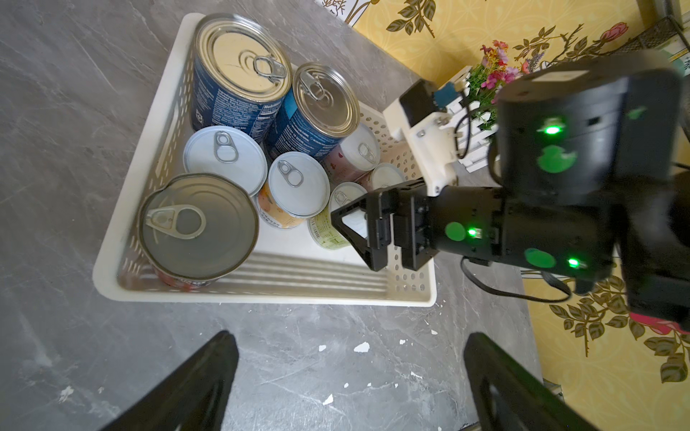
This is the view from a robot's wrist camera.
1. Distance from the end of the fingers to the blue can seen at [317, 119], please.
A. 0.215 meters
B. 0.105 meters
A
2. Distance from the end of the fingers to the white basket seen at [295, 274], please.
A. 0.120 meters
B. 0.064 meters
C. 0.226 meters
C
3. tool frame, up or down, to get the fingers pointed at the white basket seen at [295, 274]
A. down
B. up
A
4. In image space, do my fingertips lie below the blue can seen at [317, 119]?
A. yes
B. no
A
